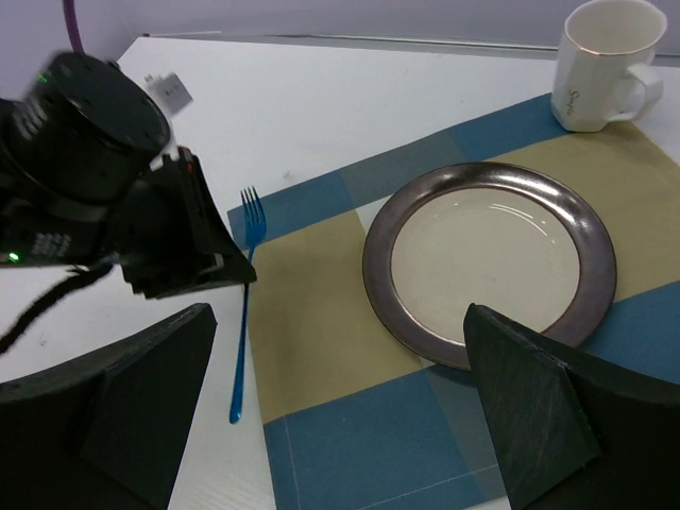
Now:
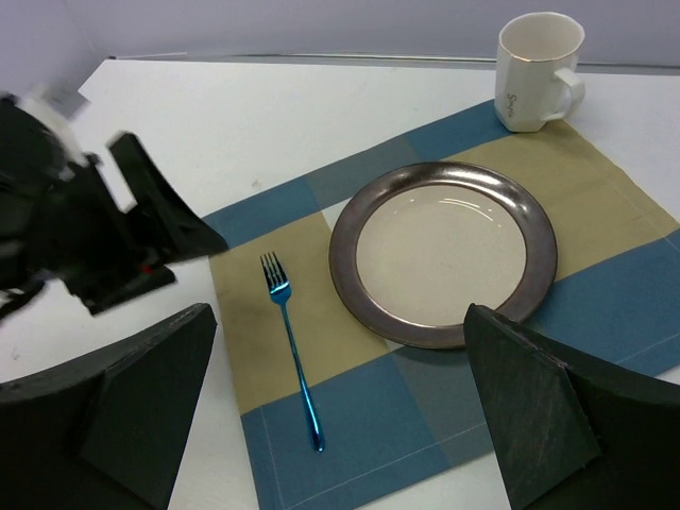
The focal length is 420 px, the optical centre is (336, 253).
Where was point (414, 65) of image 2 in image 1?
[462, 52]
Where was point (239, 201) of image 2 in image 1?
[270, 193]
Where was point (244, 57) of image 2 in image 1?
[280, 38]
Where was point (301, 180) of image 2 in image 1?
[335, 174]
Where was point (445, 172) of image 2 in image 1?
[494, 175]
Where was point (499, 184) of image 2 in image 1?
[553, 191]
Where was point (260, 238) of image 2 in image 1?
[290, 235]
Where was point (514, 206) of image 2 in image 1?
[569, 217]
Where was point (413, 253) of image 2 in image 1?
[454, 262]
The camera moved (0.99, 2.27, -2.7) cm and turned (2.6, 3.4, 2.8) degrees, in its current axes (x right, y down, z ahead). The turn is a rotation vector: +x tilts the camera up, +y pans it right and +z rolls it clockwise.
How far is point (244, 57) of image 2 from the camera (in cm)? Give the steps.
In image 1: (280, 38)
Lens distortion: small
Corrected for the turn = (280, 38) rotated by (-2.6, -3.4, -2.8) degrees = (246, 63)
Disparity in y = 63 - 57 = 6 px, too small to triangulate
Depth by eye: about 75.5 cm
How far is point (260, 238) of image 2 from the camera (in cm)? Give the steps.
In image 1: (290, 235)
Lens distortion: small
Corrected for the turn = (290, 235) rotated by (-2.6, -3.4, -2.8) degrees = (264, 257)
Disparity in y = 257 - 238 = 19 px
Pixels from centre = 257 - 253 = 4 px
Depth = (focal length * move down - pixels from centre * move ahead) / disparity = (420 * 2.27 - 4 * (-2.7)) / 19 = (953.4 - (-10.8)) / 19 = 964.2 / 19 = 50.7 cm
